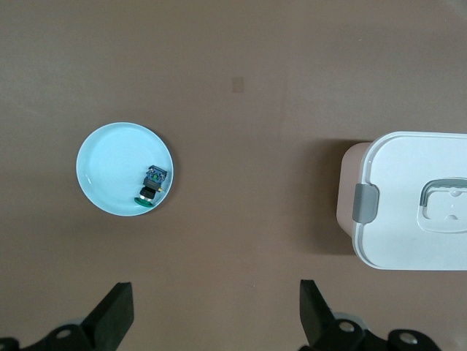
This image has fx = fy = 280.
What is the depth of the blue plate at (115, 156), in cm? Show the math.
Actual span ≈ 18.4 cm
Opposite edges: (76, 168), (172, 168)
Span in pixels = 172 - 76 = 96 px
Distance from the camera = focal length × actual span / span in pixels = 280 × 18.4 / 96 = 53.7 cm
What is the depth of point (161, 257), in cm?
60.5
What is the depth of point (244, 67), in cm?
55.4
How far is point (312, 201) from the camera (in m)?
0.61
